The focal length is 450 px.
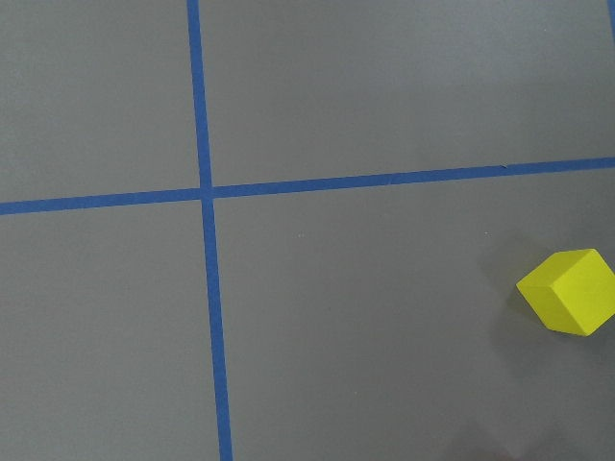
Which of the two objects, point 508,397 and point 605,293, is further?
point 508,397

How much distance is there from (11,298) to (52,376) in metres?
0.07

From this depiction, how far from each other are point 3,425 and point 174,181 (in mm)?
236

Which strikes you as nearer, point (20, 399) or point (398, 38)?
point (20, 399)

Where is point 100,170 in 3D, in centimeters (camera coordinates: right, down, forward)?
(-17.4, -5.2, 37.4)

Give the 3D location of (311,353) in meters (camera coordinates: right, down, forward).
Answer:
(0.004, 0.102, 0.374)

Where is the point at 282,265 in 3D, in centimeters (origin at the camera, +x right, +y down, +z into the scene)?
(-2.1, 2.8, 37.9)

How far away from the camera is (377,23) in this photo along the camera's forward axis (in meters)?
0.41

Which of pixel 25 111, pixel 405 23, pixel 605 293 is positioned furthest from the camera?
pixel 405 23

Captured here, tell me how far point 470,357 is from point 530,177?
0.17 metres

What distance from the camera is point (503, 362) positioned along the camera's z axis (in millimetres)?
387

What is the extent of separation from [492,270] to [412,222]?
0.271ft

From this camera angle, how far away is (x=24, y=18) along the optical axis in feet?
1.25

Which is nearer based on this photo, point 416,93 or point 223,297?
point 223,297

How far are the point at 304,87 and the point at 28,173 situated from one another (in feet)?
0.80

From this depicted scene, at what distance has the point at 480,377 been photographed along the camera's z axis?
1.261 ft

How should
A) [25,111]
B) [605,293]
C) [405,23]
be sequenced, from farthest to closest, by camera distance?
1. [405,23]
2. [25,111]
3. [605,293]

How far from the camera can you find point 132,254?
37.0 centimetres

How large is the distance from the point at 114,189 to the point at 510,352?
367 mm

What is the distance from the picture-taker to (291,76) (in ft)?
1.30

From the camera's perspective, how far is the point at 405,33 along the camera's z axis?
0.41m

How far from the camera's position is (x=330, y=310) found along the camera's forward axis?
37.9 centimetres

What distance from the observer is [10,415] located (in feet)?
1.15
